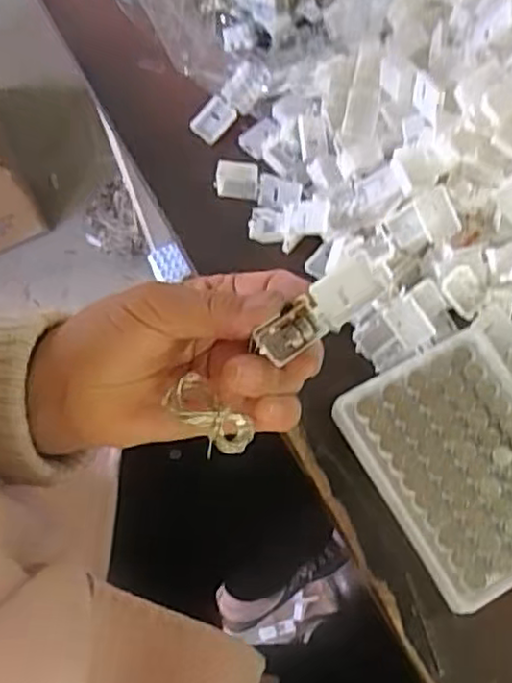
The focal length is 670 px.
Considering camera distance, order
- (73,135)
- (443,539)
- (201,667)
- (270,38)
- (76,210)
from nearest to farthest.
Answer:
(443,539), (201,667), (270,38), (76,210), (73,135)

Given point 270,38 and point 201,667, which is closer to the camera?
point 201,667

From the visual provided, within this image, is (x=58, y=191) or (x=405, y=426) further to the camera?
(x=58, y=191)

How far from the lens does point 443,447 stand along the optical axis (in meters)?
0.348

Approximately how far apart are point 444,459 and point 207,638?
0.173 m

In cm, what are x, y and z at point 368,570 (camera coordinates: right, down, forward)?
(6.1, 12.4, 34.3)

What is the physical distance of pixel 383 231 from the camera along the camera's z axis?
1.293 feet

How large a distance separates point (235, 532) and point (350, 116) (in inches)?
21.23

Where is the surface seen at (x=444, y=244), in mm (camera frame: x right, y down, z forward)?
(108, -53, 385)

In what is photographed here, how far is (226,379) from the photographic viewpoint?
25.7 cm

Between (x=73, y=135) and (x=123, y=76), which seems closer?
(x=123, y=76)

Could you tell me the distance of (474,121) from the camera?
379 millimetres

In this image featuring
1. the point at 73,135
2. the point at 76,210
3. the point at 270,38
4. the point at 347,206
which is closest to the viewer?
the point at 347,206

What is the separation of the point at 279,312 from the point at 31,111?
1.383 metres

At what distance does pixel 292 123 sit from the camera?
457 mm

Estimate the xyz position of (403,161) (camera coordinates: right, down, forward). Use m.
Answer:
(0.084, -0.098, 0.386)

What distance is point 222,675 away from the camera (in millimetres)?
360

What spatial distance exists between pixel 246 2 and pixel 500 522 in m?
0.368

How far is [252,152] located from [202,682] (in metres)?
0.331

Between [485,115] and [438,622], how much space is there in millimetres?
273

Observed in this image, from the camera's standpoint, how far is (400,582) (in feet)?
1.110

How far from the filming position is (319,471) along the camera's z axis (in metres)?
0.369

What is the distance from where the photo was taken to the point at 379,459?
34.8 cm
